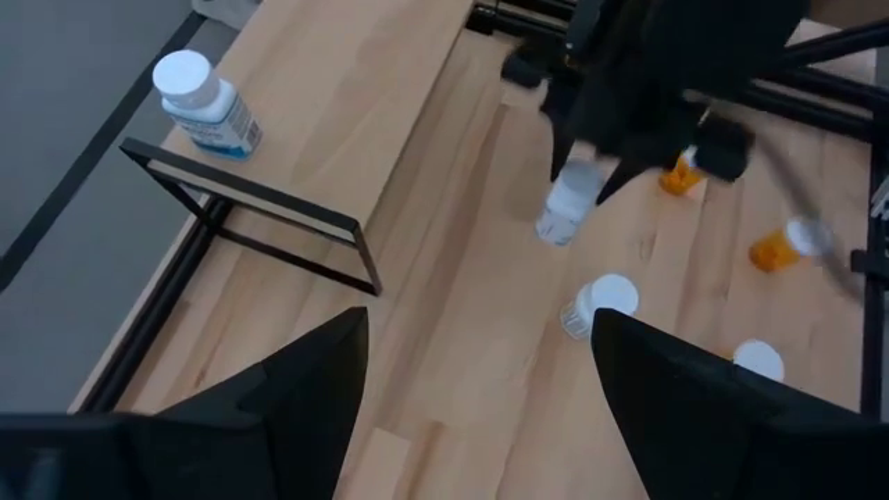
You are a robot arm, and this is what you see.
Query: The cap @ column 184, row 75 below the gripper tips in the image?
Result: No.
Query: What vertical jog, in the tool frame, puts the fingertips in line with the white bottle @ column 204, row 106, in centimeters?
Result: 4.6 centimeters up.
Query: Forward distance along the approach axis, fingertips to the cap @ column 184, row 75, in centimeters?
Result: 23.8 centimeters.
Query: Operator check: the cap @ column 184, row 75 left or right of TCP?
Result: Left.
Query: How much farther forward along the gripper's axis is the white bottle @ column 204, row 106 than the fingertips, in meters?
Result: 0.243 meters.
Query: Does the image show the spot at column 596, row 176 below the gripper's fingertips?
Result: No.
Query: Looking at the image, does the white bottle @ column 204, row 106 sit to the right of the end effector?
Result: No.
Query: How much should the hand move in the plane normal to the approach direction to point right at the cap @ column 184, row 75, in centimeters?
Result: 19.5 centimeters left, 6.7 centimeters up.
